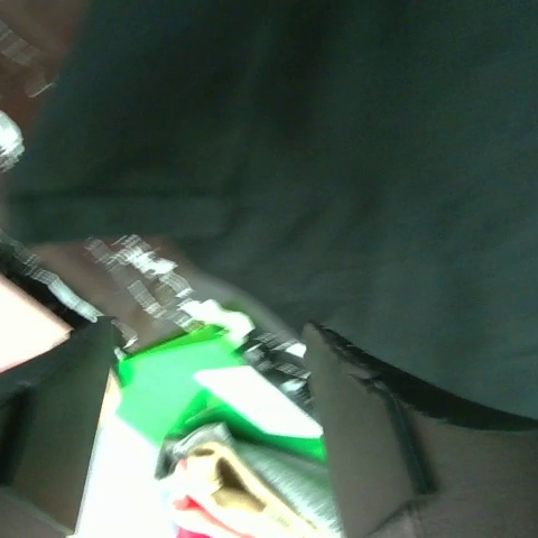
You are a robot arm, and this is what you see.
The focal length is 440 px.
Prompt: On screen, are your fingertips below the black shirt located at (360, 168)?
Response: Yes.

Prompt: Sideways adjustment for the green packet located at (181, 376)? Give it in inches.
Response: Something like 0.9 inches left.

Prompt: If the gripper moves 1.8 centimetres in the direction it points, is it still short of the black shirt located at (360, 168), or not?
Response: Yes

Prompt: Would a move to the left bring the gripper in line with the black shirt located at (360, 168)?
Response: No

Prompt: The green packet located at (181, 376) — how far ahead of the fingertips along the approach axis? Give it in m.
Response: Roughly 0.058 metres.

